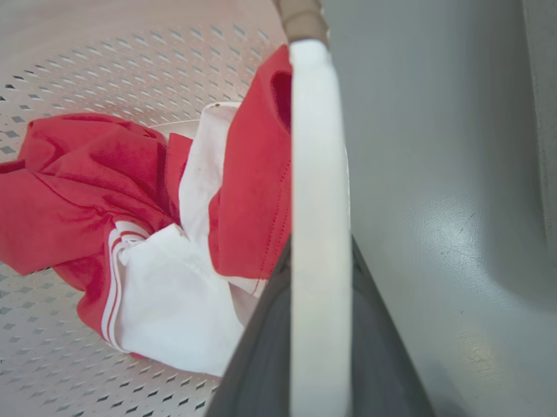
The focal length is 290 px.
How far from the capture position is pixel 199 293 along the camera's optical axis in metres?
0.181

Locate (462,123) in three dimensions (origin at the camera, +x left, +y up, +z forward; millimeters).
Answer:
(-142, 67, 206)

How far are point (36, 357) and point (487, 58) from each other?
0.407m

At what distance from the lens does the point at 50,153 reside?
20.6 cm

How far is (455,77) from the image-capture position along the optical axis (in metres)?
0.209

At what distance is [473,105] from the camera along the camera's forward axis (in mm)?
205

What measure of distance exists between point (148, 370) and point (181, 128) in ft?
0.602

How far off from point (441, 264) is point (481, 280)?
30 mm

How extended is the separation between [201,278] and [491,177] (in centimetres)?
22.1

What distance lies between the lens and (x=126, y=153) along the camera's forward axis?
0.207 meters

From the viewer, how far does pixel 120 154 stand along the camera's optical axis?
0.674 ft

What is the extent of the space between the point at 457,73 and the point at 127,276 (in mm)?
280

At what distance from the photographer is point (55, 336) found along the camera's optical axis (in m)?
0.228

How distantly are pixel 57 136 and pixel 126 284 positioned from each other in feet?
0.382

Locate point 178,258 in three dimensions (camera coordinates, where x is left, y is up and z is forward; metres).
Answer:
(0.060, -0.031, 0.180)

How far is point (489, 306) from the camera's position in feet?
0.656

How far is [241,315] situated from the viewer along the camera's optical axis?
0.171 m

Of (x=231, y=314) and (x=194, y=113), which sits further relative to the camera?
(x=194, y=113)

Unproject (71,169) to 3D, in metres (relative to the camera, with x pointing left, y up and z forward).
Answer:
(0.132, 0.025, 0.194)
